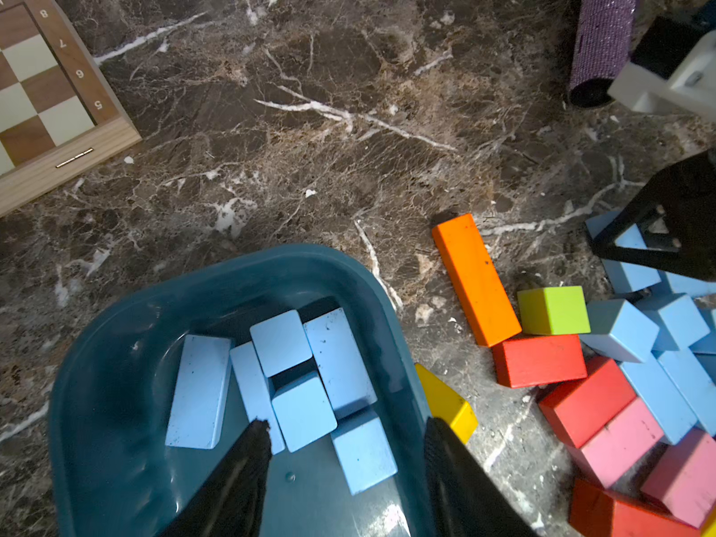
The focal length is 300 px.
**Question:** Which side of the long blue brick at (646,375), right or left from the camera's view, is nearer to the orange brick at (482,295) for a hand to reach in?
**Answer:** left

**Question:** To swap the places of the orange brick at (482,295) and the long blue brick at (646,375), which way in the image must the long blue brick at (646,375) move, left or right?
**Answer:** left

